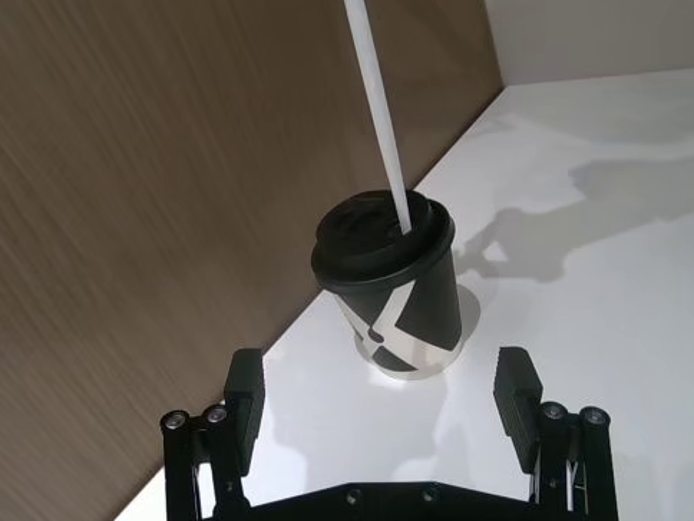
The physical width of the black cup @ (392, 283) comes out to eighty millimetres.
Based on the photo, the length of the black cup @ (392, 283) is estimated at one hundred twenty-two millimetres.
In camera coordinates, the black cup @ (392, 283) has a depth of three hundred sixteen millimetres.
